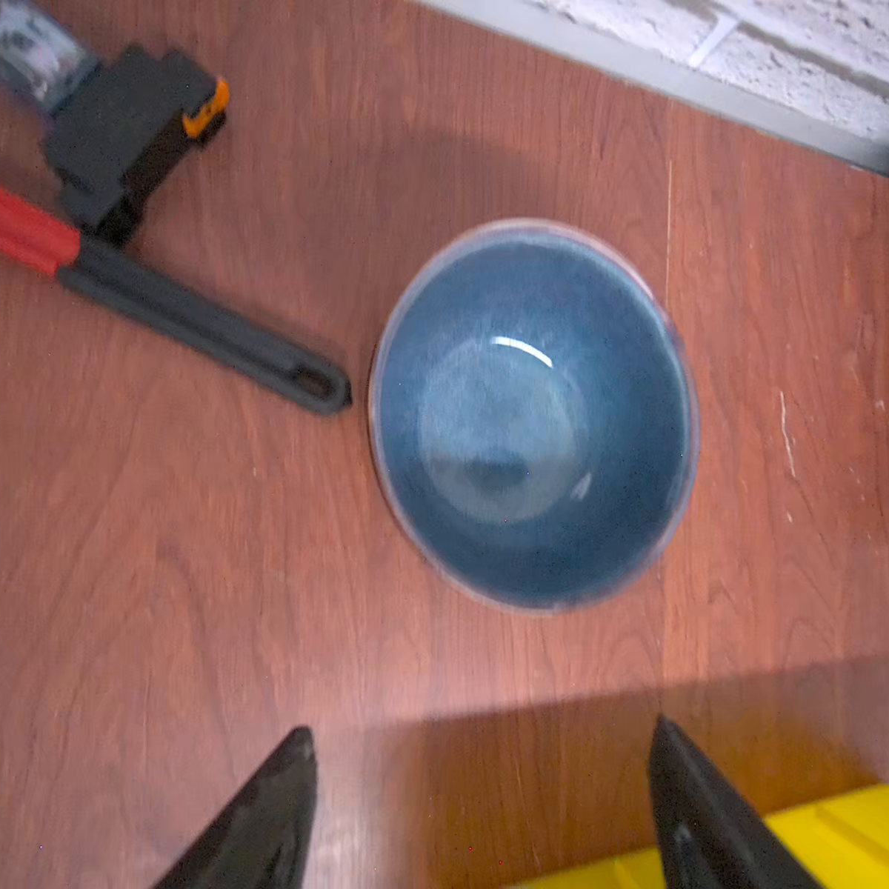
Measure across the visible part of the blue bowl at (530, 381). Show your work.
Actual size ≈ 14.2 cm
Edge pixels: (474, 230), (588, 603)
Apparent size = √((588 - 474)² + (603 - 230)²) = 390 px
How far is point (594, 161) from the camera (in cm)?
27.7
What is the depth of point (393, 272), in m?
0.237
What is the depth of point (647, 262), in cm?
29.0
